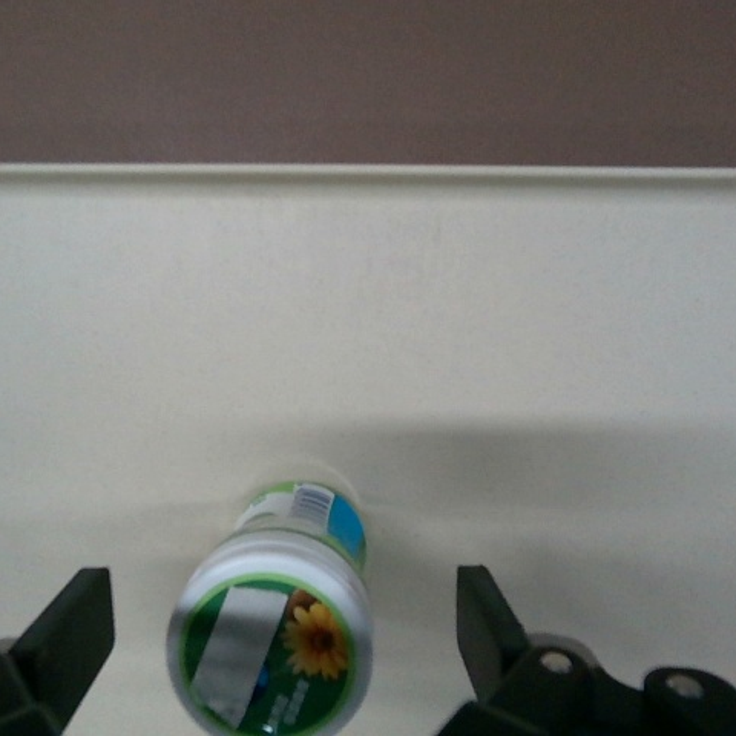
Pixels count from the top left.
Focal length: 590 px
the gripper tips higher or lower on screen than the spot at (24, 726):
higher
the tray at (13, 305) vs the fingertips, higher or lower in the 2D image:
higher
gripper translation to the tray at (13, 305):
left 118 mm / up 68 mm / forward 93 mm
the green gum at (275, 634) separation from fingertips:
17 mm
